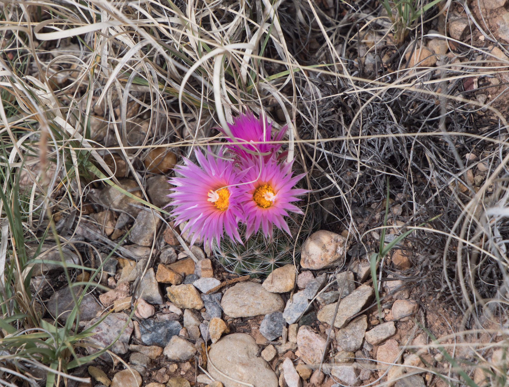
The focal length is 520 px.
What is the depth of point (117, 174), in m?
0.37
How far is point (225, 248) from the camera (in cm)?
30.7
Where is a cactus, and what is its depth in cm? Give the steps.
Position in the image: (267, 249)
Opposite edges: (222, 265), (320, 221)
Apparent span = √((320 - 222)² + (265 - 221)²) = 107 px
Real span ≈ 6.3 cm
Depth = focal length · real span / apparent span = 520 · 6.3 / 107 = 30.6 cm
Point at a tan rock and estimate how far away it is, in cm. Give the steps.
Position in the image: (322, 250)
Opposite edges: (300, 260), (346, 240)
Apparent span = √((346 - 300)² + (260 - 240)²) = 50 px
Real span ≈ 3.0 cm
Depth = focal length · real span / apparent span = 520 · 3.0 / 50 = 31.2 cm
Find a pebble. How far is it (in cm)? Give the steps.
Position in the image: (250, 300)
Opposite edges: (221, 300), (283, 301)
Apparent span = √((283 - 221)² + (301 - 300)²) = 62 px
Real span ≈ 3.7 cm
Depth = focal length · real span / apparent span = 520 · 3.7 / 62 = 31.0 cm
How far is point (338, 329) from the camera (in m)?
0.30
